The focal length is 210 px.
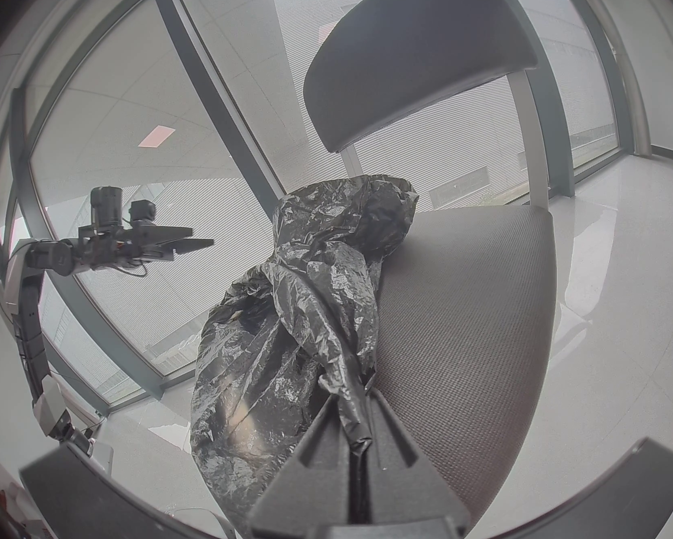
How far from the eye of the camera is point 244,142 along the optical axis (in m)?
0.598

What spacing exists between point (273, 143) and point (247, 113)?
0.163 m

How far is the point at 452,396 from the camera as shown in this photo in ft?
0.272

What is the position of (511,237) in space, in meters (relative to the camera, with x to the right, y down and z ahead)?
(0.163, -0.032, 0.158)

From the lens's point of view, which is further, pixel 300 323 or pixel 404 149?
pixel 404 149

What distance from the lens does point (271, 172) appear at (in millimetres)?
729

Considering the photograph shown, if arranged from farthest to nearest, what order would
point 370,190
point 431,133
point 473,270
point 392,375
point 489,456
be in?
point 431,133
point 370,190
point 473,270
point 392,375
point 489,456

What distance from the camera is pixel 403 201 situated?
0.197 metres

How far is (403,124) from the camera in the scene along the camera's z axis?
2.439 ft

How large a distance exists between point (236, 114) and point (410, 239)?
76.1 centimetres

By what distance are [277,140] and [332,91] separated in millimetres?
519

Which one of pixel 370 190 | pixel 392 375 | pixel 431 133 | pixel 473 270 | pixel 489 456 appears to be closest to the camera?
pixel 489 456

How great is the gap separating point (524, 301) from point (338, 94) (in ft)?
1.283

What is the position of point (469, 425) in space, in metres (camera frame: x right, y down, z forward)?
(0.057, 0.067, 0.066)

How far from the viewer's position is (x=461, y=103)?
0.700 m

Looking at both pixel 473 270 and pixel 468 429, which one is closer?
pixel 468 429

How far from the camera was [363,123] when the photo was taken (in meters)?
0.303

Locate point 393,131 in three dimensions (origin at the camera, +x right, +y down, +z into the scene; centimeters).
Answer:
(22.5, -56.8, 75.3)

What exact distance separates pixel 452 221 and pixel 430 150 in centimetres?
75.9

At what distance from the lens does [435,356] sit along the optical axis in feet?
0.352

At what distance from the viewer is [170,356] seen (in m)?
1.092

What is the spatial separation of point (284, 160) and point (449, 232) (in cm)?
74.3

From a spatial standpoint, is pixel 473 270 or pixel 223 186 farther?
pixel 223 186
